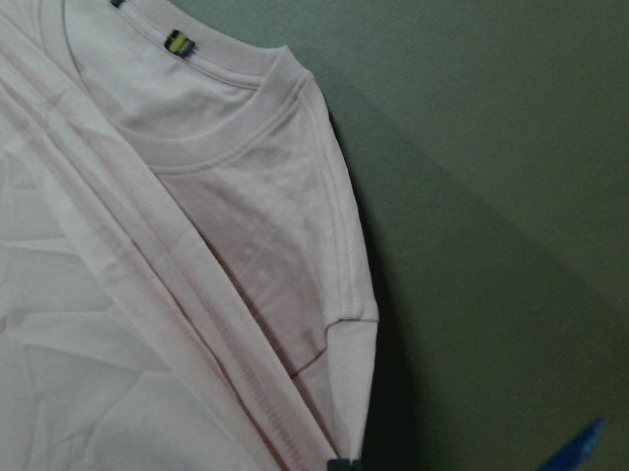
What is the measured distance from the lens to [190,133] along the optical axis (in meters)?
0.283

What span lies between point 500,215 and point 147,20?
0.798 feet

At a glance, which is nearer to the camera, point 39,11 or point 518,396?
point 518,396

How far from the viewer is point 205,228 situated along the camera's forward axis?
0.276 meters

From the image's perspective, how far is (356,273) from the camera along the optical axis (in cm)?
22.5

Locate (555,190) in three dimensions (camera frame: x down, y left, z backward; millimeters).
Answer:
(-23, -125, -244)

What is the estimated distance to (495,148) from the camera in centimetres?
25.1

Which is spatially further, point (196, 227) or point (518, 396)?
point (196, 227)

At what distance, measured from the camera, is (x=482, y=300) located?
24.7 cm

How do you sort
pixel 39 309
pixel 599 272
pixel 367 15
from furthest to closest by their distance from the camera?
1. pixel 39 309
2. pixel 367 15
3. pixel 599 272

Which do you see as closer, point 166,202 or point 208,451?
point 208,451

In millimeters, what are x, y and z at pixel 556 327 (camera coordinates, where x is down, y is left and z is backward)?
(47, -123, -240)

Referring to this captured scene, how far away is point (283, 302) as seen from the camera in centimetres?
26.1

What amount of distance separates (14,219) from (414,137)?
256 mm

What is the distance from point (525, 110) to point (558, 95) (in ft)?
0.060

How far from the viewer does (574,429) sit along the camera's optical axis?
236mm

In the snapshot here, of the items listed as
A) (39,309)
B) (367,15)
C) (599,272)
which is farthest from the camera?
(39,309)

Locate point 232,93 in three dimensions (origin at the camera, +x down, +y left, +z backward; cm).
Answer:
(-8.5, 4.9, -27.9)

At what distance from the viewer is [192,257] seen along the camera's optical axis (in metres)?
0.264

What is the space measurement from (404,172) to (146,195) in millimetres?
151

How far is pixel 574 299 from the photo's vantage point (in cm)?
23.9

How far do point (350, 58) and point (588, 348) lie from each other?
0.201m

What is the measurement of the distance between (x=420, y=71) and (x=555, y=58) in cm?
7.0
